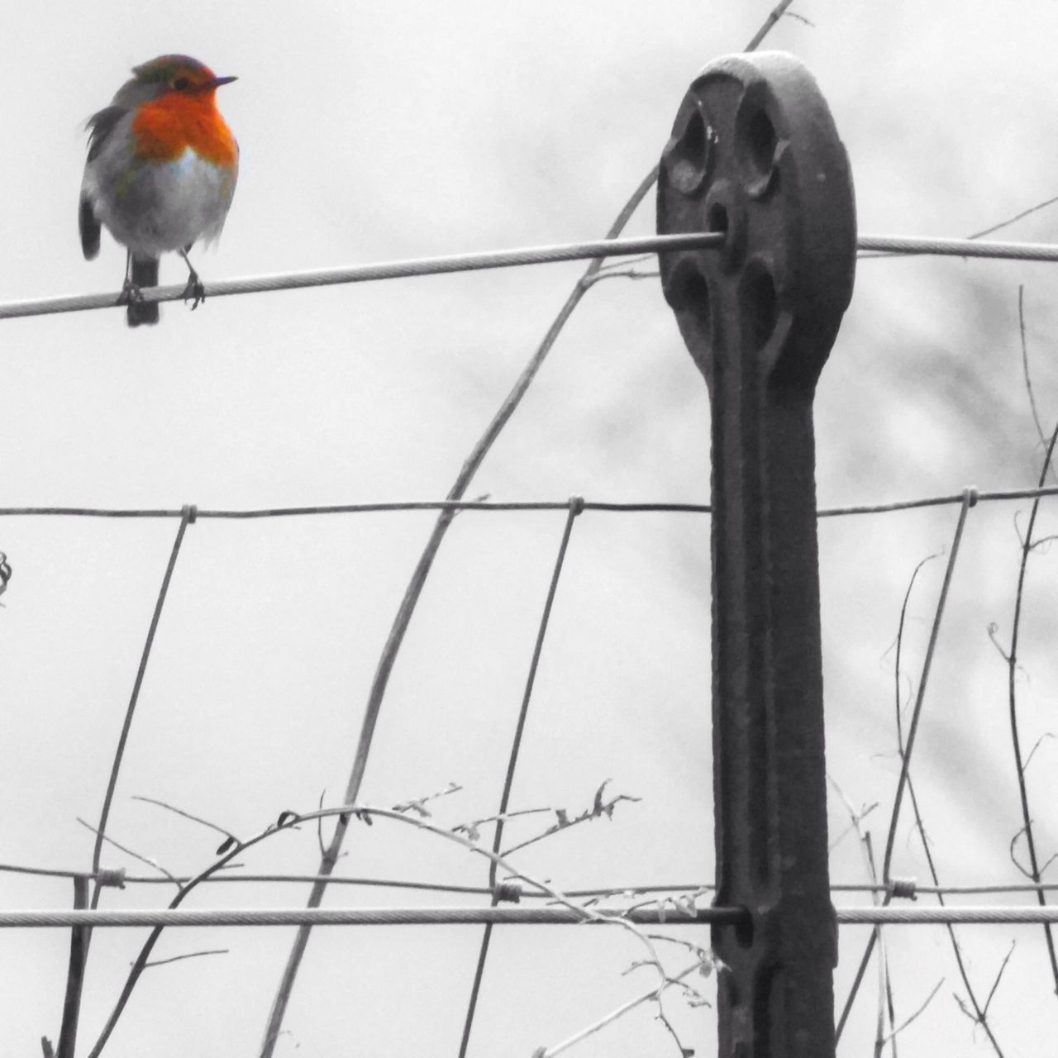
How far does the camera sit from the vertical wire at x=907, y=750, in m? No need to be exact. 0.93 m.
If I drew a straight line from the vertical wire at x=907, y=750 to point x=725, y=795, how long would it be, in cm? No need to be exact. 23 cm.
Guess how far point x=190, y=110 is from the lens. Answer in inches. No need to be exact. 52 in.
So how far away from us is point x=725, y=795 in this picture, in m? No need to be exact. 0.72 m.
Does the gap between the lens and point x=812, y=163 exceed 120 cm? Nope.
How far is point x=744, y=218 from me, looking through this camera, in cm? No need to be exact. 73 cm.
